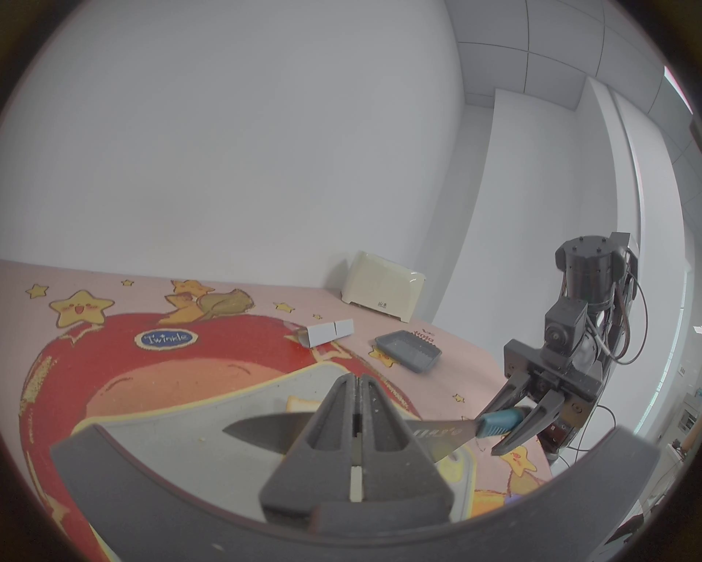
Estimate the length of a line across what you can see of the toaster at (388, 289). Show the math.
True size ~ 23.4 cm
Opposite edges: (348, 274), (417, 300)
Size in pixels = sqrt((417 - 348)**2 + (300 - 274)**2) = 74 px
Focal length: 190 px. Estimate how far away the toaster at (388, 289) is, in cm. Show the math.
Distance = focal length * true size / size in pixels = 190 * 23.4 / 74 = 60.1 cm
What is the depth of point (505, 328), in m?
1.106
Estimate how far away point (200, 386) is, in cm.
11.9
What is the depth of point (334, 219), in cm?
55.8
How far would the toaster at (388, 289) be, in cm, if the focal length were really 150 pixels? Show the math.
Distance = focal length * true size / size in pixels = 150 * 23.4 / 74 = 47.4 cm
